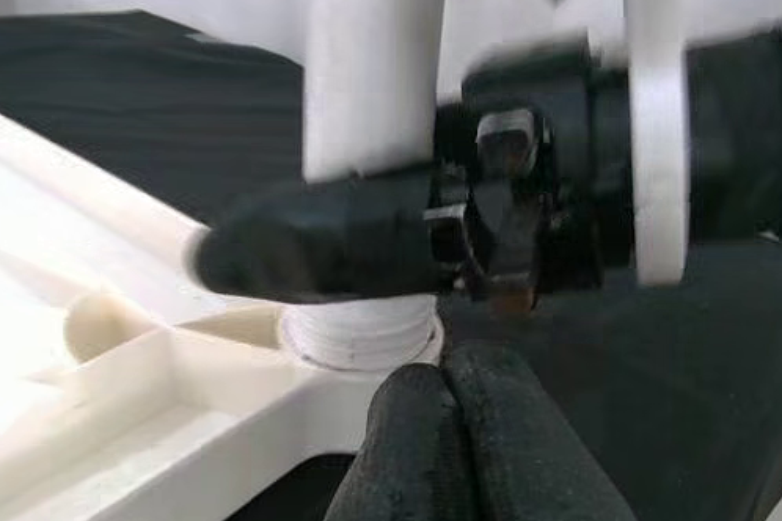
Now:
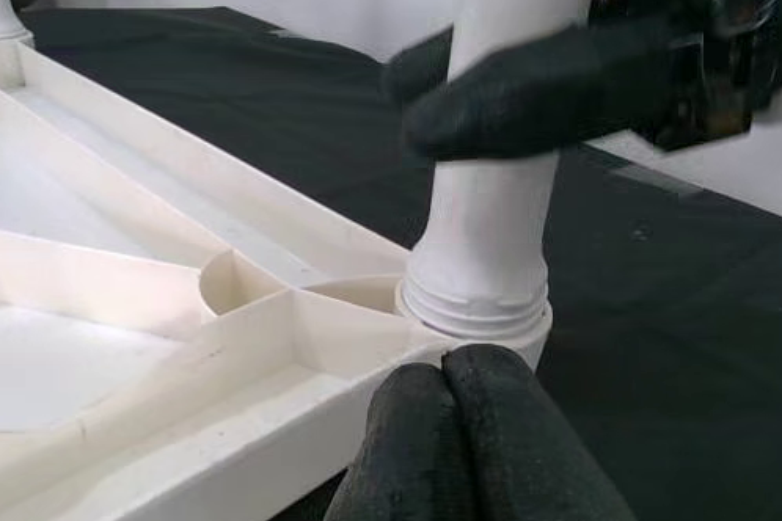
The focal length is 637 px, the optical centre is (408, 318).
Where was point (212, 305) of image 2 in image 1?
[77, 350]
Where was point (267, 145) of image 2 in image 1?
[171, 160]
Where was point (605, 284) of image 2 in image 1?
hidden
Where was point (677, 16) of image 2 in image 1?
moved
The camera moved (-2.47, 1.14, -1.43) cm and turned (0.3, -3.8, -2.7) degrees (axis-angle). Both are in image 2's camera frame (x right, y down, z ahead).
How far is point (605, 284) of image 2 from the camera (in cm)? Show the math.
Same point in image 1: hidden, so can't triangulate
Depth by eye ≈ 32.2 cm
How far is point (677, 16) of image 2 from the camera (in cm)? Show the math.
Same point in image 1: it moved, so can't triangulate
Depth by eye ≈ 15.0 cm
